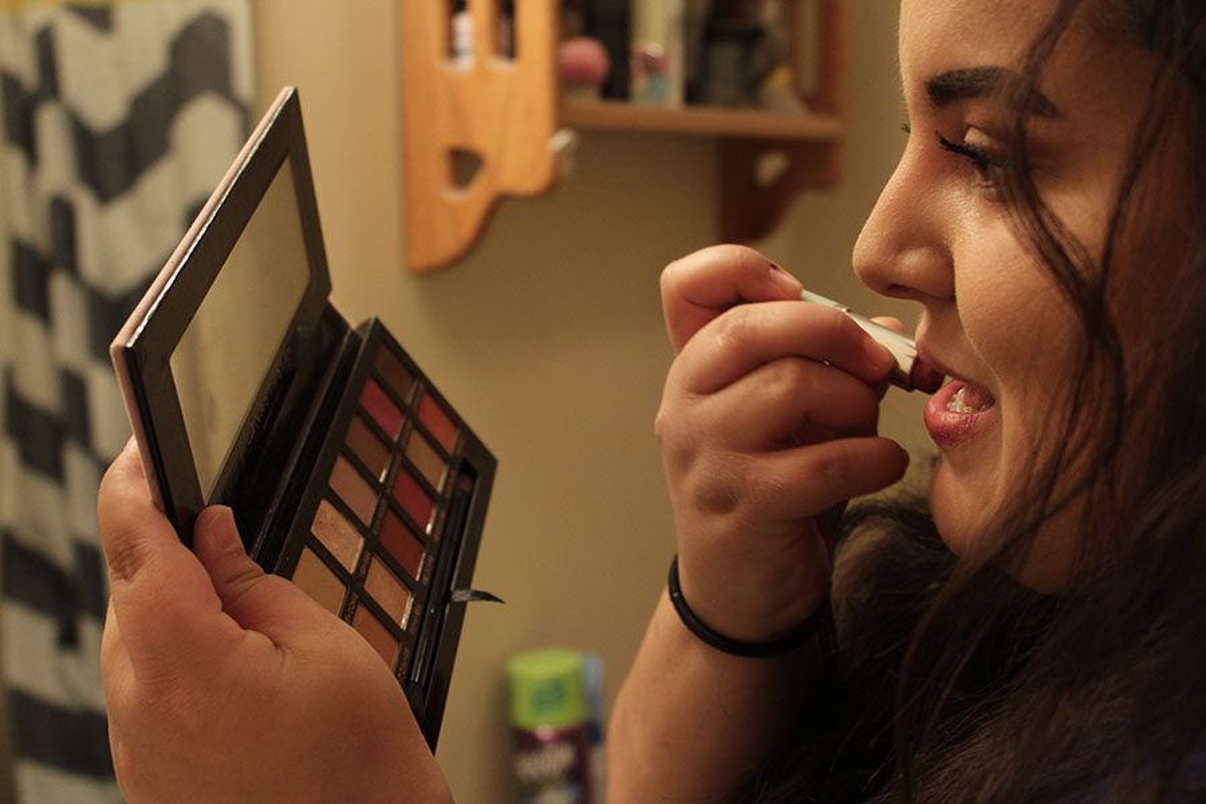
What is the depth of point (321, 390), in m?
0.404
